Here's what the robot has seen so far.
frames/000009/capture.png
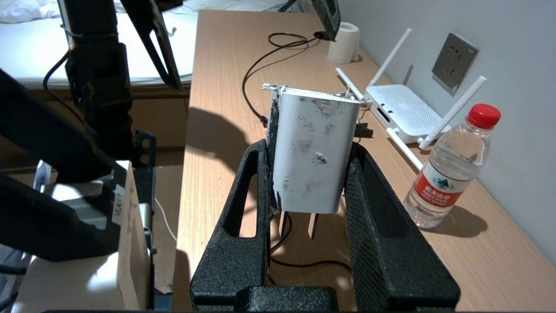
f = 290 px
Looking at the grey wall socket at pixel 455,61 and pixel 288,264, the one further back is the grey wall socket at pixel 455,61.
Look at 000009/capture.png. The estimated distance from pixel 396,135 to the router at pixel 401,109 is 0.09 meters.
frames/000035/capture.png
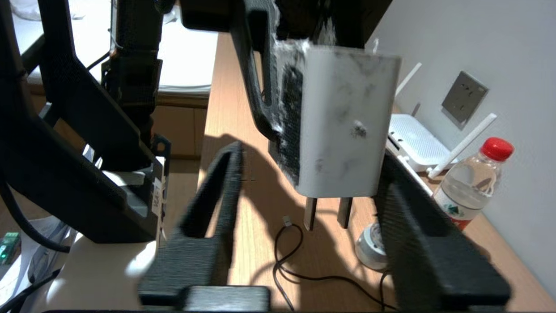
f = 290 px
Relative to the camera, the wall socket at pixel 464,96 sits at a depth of 0.68 meters.
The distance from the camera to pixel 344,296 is 0.38 meters.
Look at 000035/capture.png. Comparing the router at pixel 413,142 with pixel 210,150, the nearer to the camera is pixel 210,150.
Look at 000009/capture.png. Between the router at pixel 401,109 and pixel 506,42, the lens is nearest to pixel 506,42.
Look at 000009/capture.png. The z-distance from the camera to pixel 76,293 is 0.22 meters.
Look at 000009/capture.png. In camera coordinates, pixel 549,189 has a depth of 0.47 meters.
